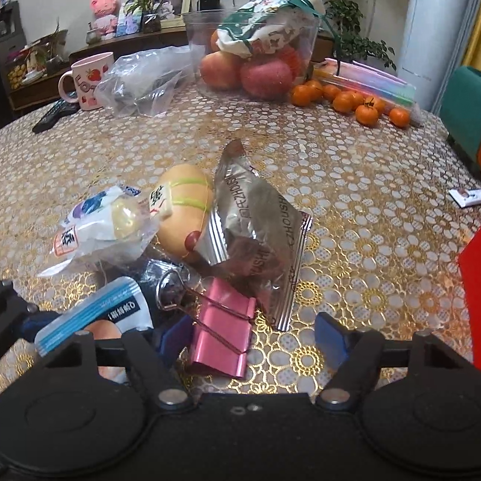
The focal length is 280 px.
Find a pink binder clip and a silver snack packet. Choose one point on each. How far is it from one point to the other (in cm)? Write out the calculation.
Pink binder clip: at (223, 329), depth ≈ 14.7 cm
Silver snack packet: at (252, 239), depth ≈ 14.2 cm
Gap across the image ≈ 5.1 cm
Depth gap = 14.7 - 14.2 = 0.5 cm
Total distance = √(gap across the image² + depth gap²) = √(5.1² + 0.5²) = 5.1 cm
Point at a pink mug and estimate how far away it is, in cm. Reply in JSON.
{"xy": [87, 72], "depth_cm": 33.2}
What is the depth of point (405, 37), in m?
1.016
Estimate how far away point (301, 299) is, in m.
0.183
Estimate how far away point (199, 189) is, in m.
0.180
